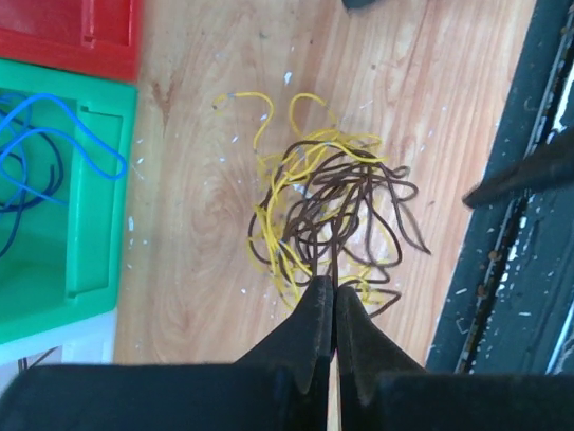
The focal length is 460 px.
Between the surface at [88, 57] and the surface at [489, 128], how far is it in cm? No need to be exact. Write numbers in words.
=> twenty-three centimetres
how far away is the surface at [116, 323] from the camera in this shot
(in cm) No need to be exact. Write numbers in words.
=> twenty-seven centimetres
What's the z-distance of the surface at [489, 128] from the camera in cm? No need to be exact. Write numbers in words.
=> twenty-eight centimetres
